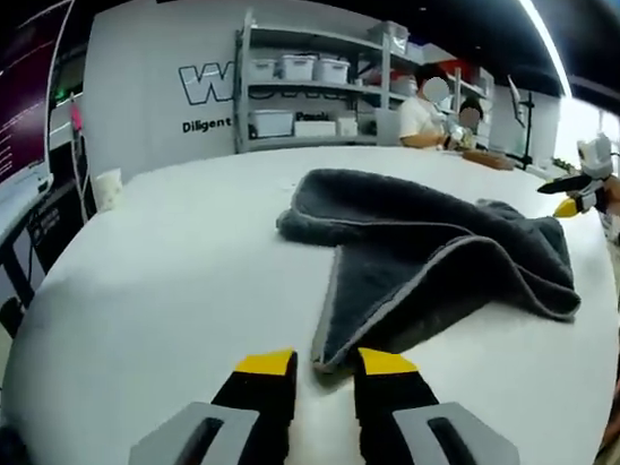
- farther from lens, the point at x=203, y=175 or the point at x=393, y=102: The point at x=393, y=102.
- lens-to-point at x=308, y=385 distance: 12.2 cm.
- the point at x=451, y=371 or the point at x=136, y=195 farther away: The point at x=136, y=195.
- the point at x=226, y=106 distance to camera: 223.8 cm.
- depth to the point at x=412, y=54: 227.7 cm.
